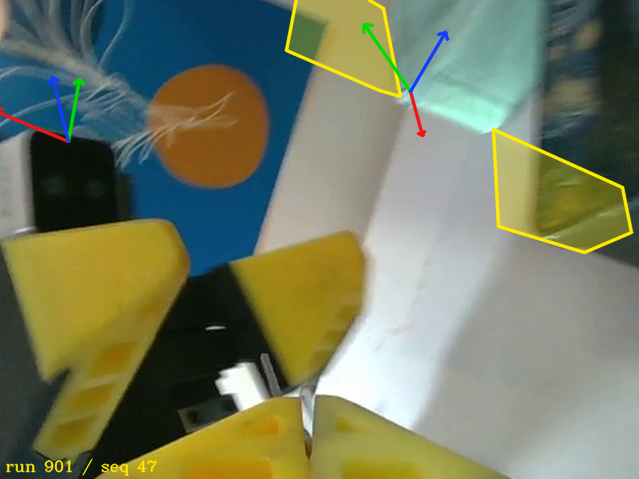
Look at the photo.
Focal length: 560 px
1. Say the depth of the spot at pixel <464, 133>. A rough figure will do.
554 millimeters
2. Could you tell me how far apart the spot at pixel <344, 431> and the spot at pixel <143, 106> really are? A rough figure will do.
703 millimeters
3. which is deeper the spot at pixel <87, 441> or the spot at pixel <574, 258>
the spot at pixel <574, 258>
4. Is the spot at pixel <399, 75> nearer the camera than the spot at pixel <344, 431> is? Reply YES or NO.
NO
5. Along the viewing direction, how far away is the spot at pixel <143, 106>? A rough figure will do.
713 millimeters
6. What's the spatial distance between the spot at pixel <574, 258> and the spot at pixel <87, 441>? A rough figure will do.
310 millimeters
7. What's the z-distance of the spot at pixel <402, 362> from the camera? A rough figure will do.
535 millimeters
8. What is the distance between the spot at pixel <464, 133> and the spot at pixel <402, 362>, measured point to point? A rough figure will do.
233 millimeters
